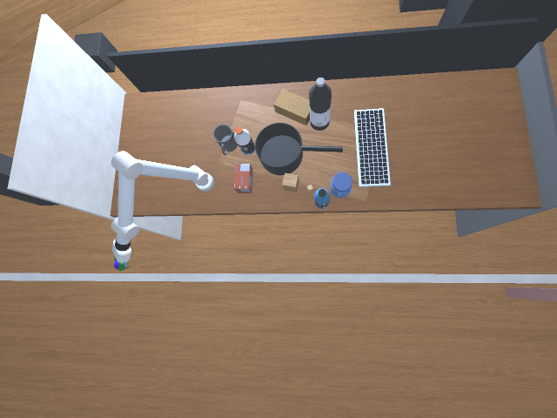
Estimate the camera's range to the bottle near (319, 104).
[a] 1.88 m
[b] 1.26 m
[b] 1.26 m

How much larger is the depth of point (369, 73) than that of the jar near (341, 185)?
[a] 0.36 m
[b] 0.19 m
[a] 0.36 m

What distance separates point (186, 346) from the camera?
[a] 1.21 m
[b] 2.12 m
[b] 2.12 m

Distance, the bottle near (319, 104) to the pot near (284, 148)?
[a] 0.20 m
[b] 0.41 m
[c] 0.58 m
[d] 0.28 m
[d] 0.28 m

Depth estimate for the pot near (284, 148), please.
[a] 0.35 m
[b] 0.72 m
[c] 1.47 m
[c] 1.47 m

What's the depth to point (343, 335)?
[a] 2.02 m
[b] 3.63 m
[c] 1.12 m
[a] 2.02 m

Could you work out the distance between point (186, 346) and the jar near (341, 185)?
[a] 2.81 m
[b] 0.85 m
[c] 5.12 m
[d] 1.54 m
[d] 1.54 m

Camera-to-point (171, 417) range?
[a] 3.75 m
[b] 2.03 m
[b] 2.03 m

